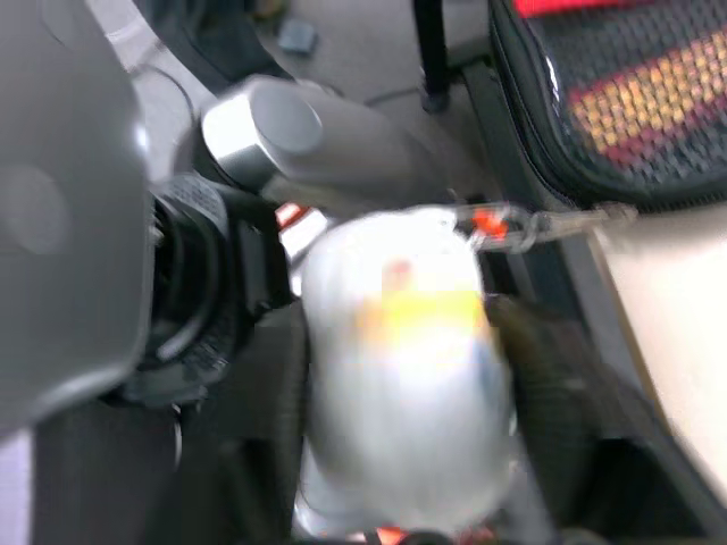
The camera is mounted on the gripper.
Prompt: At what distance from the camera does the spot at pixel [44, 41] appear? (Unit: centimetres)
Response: 8cm

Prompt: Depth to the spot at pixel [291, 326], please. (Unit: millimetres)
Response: 84mm

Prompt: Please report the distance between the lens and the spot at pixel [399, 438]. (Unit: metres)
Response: 0.08m

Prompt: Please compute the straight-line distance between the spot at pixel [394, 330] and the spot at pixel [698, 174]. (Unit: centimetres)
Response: 15cm

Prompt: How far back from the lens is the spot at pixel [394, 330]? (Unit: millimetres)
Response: 80mm

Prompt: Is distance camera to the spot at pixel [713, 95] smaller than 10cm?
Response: no

